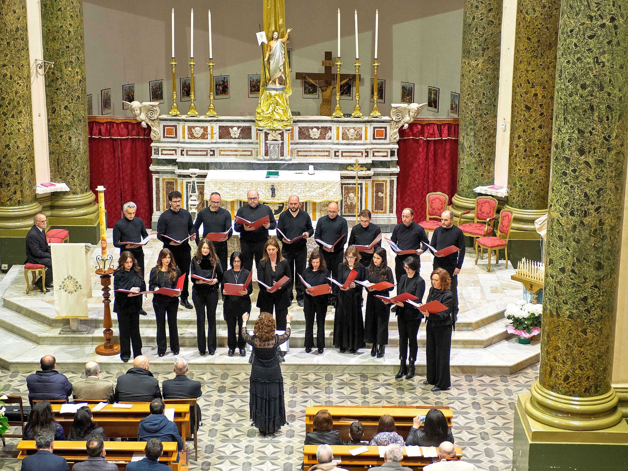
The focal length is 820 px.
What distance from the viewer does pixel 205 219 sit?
1076 cm

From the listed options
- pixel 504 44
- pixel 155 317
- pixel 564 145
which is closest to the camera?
pixel 564 145

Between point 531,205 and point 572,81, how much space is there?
6351 mm

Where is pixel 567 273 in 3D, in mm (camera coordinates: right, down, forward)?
(2101, 315, 6806)

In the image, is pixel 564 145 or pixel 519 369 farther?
pixel 519 369

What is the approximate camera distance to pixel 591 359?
6.85 meters

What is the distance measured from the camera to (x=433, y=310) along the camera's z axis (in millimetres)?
8850

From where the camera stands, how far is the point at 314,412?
753 centimetres

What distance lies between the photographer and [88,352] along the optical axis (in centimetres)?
1015

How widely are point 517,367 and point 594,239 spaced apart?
3679mm

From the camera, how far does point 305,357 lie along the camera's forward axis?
1006 cm

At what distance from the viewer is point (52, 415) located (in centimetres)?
698

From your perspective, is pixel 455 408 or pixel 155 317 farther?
pixel 155 317

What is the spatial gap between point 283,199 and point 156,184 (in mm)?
2879

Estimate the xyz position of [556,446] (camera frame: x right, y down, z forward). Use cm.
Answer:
(203, 177, 686)

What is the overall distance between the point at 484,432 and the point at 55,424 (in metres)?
4.23

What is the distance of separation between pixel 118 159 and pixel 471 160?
6457mm

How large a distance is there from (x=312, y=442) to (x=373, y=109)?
30.0 ft

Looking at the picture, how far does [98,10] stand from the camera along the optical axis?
639 inches

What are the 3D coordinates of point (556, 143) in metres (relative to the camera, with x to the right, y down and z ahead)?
(2.02, -0.76, 6.84)

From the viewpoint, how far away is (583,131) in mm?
6595

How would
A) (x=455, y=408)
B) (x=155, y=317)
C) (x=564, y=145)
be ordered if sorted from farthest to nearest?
1. (x=155, y=317)
2. (x=455, y=408)
3. (x=564, y=145)
